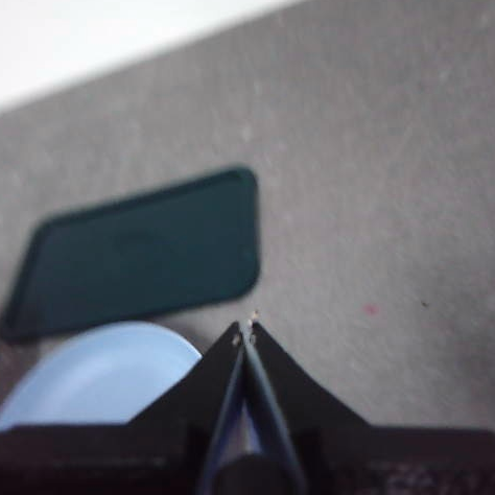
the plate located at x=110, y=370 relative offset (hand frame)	11.4cm to the left, 17.3cm down and 21.9cm forward.
